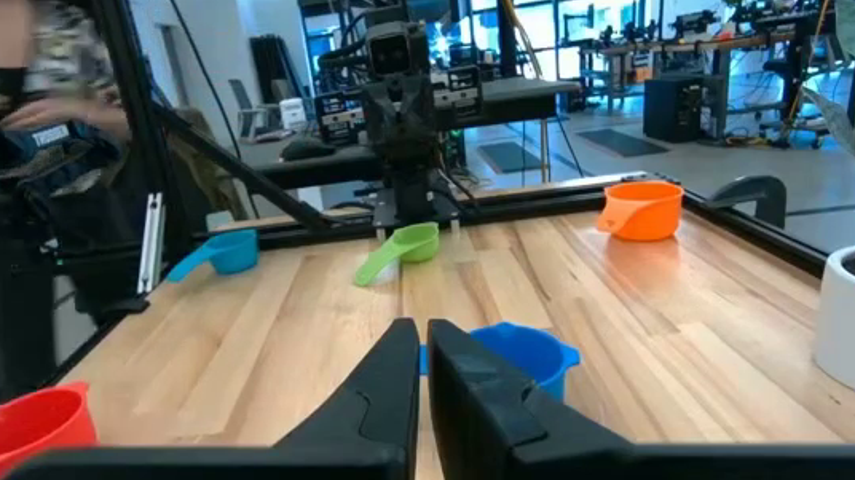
The red cup @ <42, 421> is the target. How far do I shift sideways and vertically to align? Answer: The move is 25.5cm left and 19.4cm down.
How far in front of the end effector tip, along its axis, is the blue cup @ <525, 346>? Answer: It's 22.7cm.
wrist view, fingers at the blue cup @ <525, 346>, up or down? Answer: Down, in the camera frame.
How far does the arm still need to advance before the fingertips are even with the white plant pot @ <854, 318>? Answer: Something like 19.7cm.
Advance the TCP 9cm along its approach direction: would it remain short of the red cup @ <42, 421>? Answer: Yes.
Identify whether the blue cup @ <525, 346> is left or right of the gripper in the image. Answer: Going by the photo, right.
How far should you strafe to line up with the white plant pot @ <854, 318>? Answer: My estimate is 29.4cm right.
